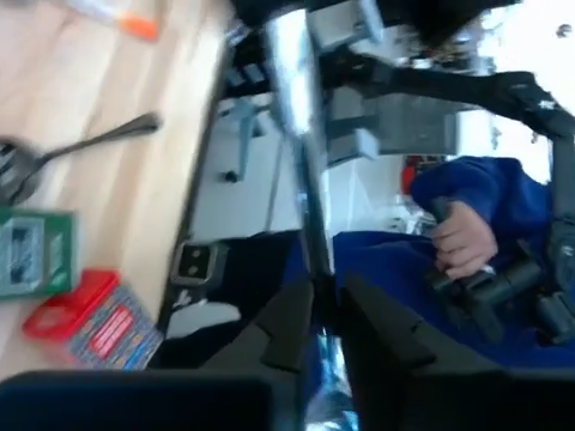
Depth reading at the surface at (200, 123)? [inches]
18.5
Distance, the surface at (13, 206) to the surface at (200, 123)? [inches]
9.9
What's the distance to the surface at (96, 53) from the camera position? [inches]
13.3
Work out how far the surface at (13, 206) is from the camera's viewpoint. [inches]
10.1
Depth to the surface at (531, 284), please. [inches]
18.7
